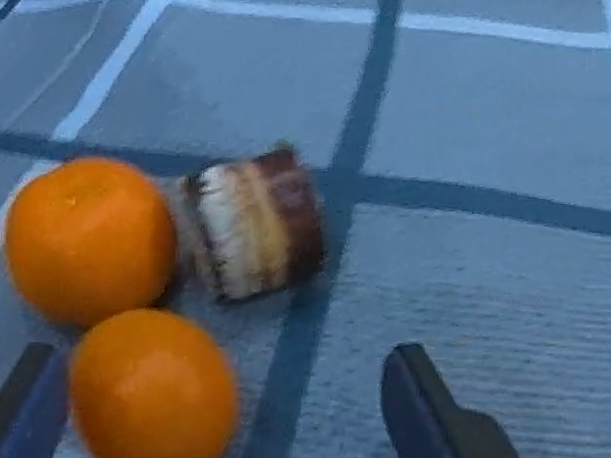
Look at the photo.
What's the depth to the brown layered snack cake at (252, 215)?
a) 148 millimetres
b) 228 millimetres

a

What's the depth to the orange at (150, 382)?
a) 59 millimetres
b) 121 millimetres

b

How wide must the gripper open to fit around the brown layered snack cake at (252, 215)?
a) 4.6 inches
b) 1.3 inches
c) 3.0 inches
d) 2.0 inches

b

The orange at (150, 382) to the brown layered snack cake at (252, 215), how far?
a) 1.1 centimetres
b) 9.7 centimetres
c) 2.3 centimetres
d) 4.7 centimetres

d

